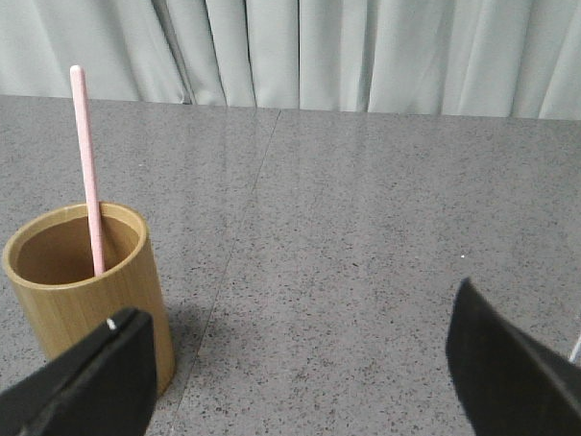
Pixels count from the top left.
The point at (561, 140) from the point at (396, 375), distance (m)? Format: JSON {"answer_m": 0.482}
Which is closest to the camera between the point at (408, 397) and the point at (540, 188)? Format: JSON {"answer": "point at (408, 397)"}
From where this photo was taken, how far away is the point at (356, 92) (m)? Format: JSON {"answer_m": 0.737}
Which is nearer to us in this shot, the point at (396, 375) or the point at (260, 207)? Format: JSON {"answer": "point at (396, 375)"}
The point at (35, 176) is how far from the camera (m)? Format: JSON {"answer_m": 0.595}
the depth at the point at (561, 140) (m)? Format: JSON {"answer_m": 0.665}
